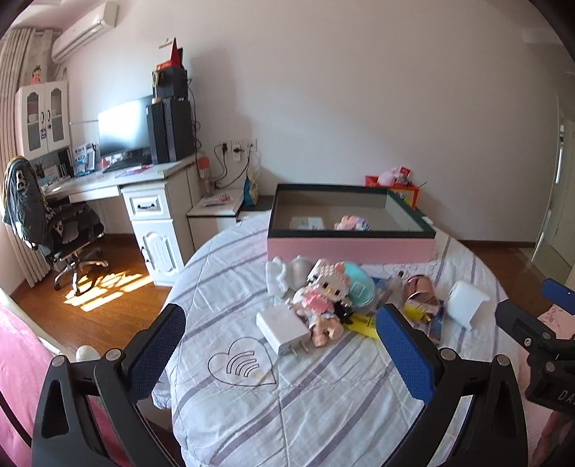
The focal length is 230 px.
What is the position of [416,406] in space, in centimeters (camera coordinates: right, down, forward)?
(12.3, 15.9, 14.3)

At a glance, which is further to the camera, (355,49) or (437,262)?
(355,49)

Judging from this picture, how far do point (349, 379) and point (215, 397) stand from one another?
0.415 ft

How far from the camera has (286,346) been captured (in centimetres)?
21.0

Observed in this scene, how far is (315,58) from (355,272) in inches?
57.42

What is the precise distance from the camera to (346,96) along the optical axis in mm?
1253

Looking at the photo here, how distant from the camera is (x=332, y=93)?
1249 millimetres

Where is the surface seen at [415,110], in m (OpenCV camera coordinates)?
(0.899, -0.859, 1.255)

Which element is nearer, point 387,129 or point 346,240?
point 346,240

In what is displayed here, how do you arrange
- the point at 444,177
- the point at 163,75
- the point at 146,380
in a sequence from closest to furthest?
the point at 146,380 → the point at 163,75 → the point at 444,177

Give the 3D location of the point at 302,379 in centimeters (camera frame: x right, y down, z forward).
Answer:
(1.6, 13.7, 18.4)

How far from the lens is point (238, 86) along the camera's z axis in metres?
1.232

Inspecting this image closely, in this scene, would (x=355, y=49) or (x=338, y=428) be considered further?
(x=355, y=49)

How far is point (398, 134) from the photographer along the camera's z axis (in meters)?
1.347

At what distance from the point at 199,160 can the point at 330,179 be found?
0.874 m

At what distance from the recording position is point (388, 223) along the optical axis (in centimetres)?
48.0

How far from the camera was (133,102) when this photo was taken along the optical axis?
3.593 feet

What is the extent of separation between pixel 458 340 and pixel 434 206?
5.607 feet

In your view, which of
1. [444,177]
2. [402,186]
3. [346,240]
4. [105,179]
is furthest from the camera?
[444,177]

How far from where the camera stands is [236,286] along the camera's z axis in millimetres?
303

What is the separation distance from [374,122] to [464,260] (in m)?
1.277

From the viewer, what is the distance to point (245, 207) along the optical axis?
1.367m

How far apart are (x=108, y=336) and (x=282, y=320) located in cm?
127.9
